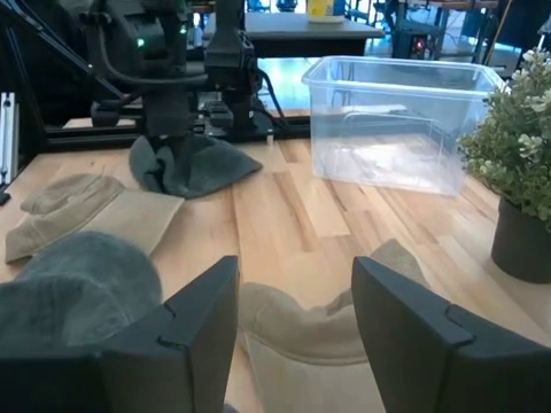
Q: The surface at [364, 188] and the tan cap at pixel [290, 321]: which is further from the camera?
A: In terms of distance to the camera, between the surface at [364, 188] and the tan cap at pixel [290, 321] the larger belongs to the surface at [364, 188].
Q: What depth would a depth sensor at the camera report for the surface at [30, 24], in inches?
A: Along the camera's viewing axis, the surface at [30, 24] is 21.7 inches out.
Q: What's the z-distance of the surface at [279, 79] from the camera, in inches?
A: The camera sees the surface at [279, 79] at a depth of 38.2 inches.
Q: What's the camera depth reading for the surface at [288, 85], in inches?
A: The picture puts the surface at [288, 85] at a depth of 37.7 inches.
